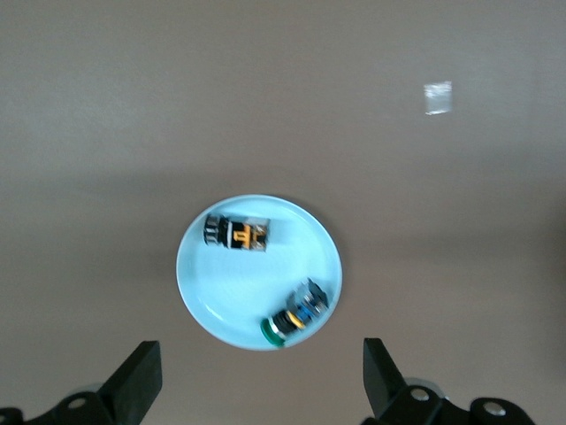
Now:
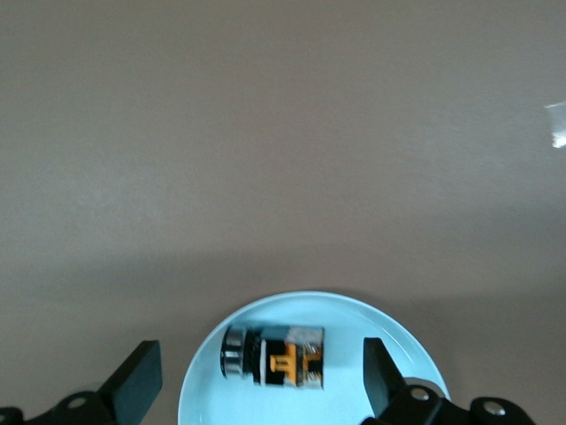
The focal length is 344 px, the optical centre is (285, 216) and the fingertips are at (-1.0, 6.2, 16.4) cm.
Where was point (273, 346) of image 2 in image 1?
[236, 225]
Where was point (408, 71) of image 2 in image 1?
[338, 49]
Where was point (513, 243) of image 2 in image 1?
[394, 174]
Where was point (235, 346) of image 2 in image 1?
[213, 226]
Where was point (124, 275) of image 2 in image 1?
[137, 179]
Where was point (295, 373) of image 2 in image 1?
[249, 242]
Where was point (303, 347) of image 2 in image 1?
[255, 227]
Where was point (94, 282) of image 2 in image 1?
[116, 182]
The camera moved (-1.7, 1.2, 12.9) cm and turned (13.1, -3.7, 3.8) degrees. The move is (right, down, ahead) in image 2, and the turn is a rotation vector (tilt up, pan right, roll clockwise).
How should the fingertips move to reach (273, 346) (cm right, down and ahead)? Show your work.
Same point in image 1: (236, 225)
Lens distortion: small
Without the rotation = (236, 225) rotated by (-13.1, 3.7, -3.8) degrees = (261, 308)
Disparity in y = 308 - 346 = -38 px
Pixels from centre = 308 - 216 = 92 px
Depth = (focal length * move down - pixels from centre * move ahead) / disparity = (344 * 1.2 - 92 * 12.9) / (-38) = (412.8 - 1186.8) / (-38) = -774 / (-38) = 20.4 cm
Right of the camera = (x - centre x) * depth / focal length = (273 - 285) * 20.4 / 344 = -0.7 cm
Down from the camera = (y - centre y) * depth / focal length = (346 - 216) * 20.4 / 344 = 7.7 cm
Offset = (right, down, depth) - fingertips = (-0.7, 7.7, 20.4) - (-1.0, 6.2, 16.4) = (0.3, 1.5, 4.0) cm
Between the fingers? no
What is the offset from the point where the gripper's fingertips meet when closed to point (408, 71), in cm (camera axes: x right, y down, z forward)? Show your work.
Same point in image 1: (338, 49)
Lens distortion: small
Without the rotation = (338, 49) rotated by (-13.1, 3.7, -3.8) degrees = (348, 133)
Disparity in y = 133 - 71 = 62 px
Pixels from centre = 133 - 216 = -83 px
Depth = (focal length * move down - pixels from centre * move ahead) / disparity = (344 * 1.2 - (-83) * 12.9) / 62 = (412.8 - (-1070.7)) / 62 = 1483.5 / 62 = 23.9 cm
Right of the camera = (x - centre x) * depth / focal length = (408 - 285) * 23.9 / 344 = 8.5 cm
Down from the camera = (y - centre y) * depth / focal length = (71 - 216) * 23.9 / 344 = -10.1 cm
Offset = (right, down, depth) - fingertips = (8.5, -10.1, 23.9) - (-1.0, 6.2, 16.4) = (9.5, -16.3, 7.5) cm
Between the fingers? no
